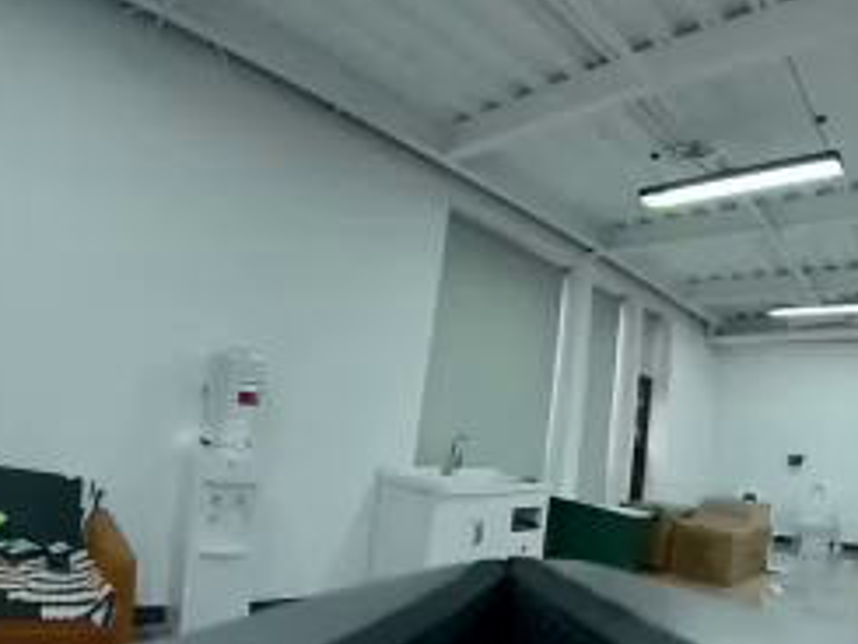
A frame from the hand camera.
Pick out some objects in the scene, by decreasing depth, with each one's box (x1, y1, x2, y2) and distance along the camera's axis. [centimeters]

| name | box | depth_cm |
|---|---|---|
| cardboard box | [665, 500, 770, 588] | 383.1 |
| fluorescent ceiling light | [641, 150, 844, 210] | 237.7 |

